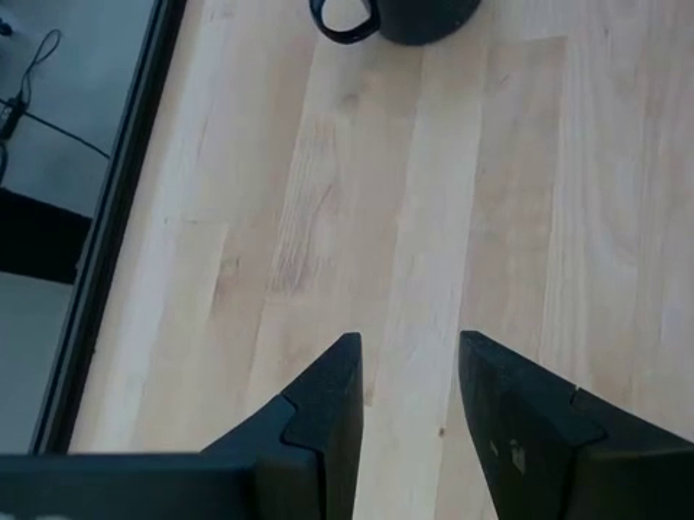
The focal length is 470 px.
For this image, determine the depth of the spot at pixel (74, 117). I need it in inches.
83.7

Is the spot at pixel (273, 416) more in the foreground than the spot at pixel (295, 373)? Answer yes or no.
Yes

From where this photo was taken, how far away is the spot at pixel (600, 370) (inches)?
9.6

Looking at this photo, what's the depth of the spot at pixel (668, 269) (inches)?
9.5

